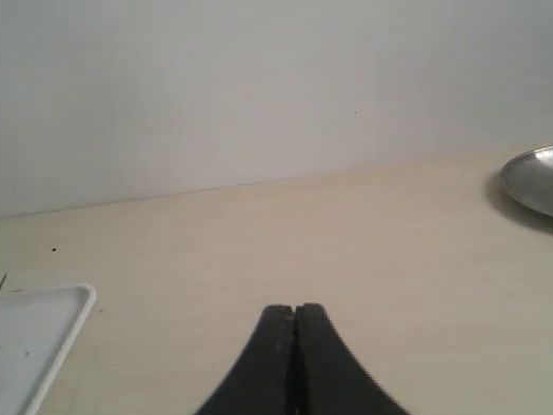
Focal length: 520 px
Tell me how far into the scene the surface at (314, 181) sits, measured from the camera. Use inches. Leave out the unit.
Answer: 26.4
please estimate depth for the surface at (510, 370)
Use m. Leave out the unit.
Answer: 0.352
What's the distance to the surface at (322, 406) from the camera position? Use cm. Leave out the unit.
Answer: 7.7
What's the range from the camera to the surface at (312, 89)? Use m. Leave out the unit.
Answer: 0.628
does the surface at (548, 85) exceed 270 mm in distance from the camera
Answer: Yep.
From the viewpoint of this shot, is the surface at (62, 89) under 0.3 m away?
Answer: Nope.
